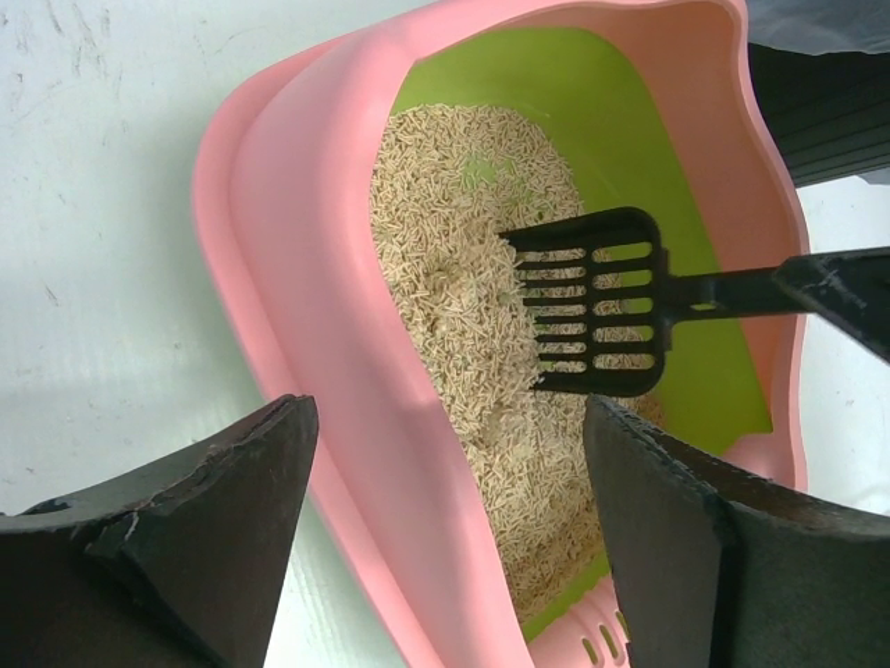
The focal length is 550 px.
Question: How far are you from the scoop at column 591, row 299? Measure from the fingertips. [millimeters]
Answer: 187

